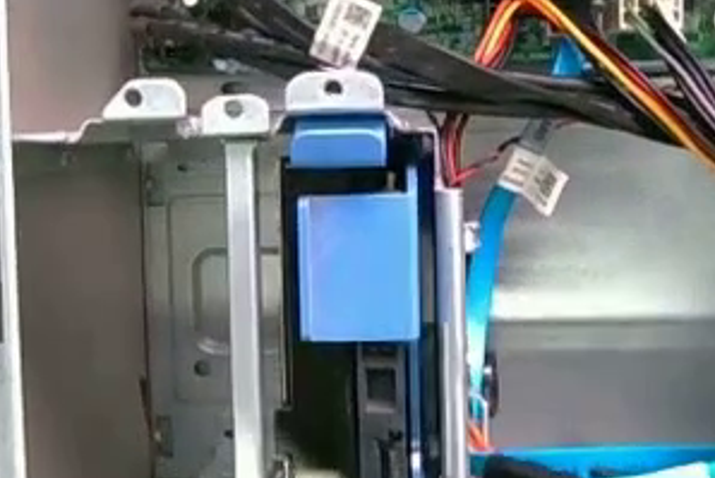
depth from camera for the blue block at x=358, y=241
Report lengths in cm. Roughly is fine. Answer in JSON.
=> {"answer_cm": 17}
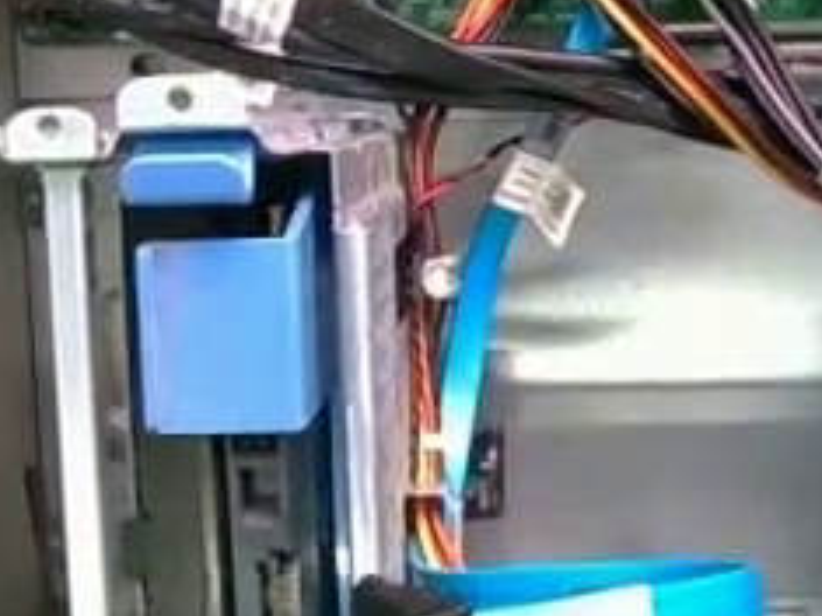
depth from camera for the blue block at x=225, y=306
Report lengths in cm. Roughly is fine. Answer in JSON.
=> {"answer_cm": 18}
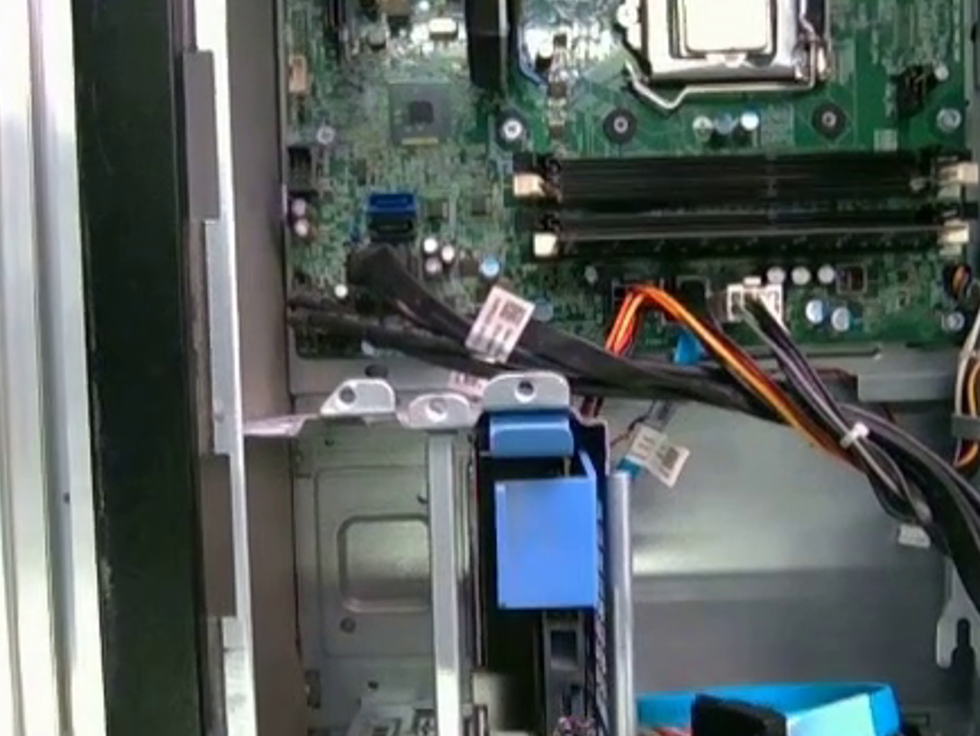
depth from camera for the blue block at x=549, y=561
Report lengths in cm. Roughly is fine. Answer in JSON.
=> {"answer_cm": 18}
